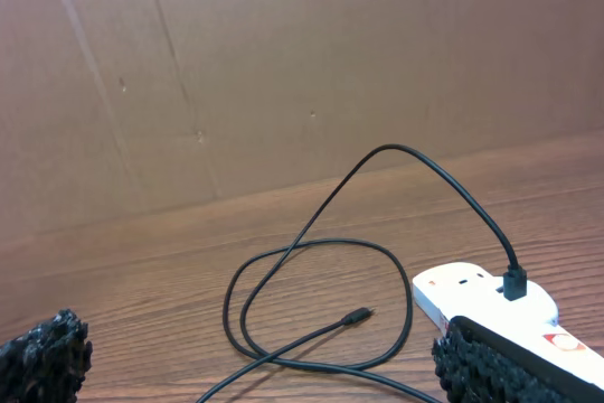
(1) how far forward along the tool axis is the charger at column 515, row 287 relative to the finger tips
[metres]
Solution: Approximately 0.121 metres.
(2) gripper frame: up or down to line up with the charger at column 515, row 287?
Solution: Down.
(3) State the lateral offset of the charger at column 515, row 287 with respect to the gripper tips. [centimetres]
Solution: Right: 16.0 centimetres.
